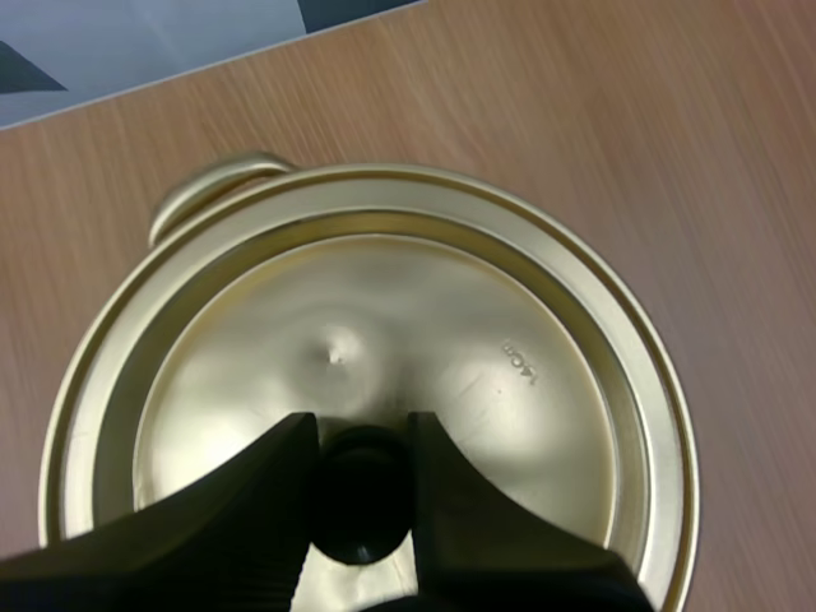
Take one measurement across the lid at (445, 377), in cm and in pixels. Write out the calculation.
Actual size ≈ 16.5 cm
Opposite edges: (86, 338), (683, 403)
Size in the image = sqrt((683 - 86)^2 + (403 - 338)^2) = 601 px
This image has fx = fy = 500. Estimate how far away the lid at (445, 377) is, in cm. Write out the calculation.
Distance from the camera = focal length * actual size / size in the image = 500 * 16.5 / 601 = 13.7 cm
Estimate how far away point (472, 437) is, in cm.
14.3
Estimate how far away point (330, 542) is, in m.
0.112
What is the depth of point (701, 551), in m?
0.217
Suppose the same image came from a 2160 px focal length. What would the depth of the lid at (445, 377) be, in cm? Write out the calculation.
Distance from the camera = focal length * actual size / size in the image = 2160 * 16.5 / 601 = 59.3 cm
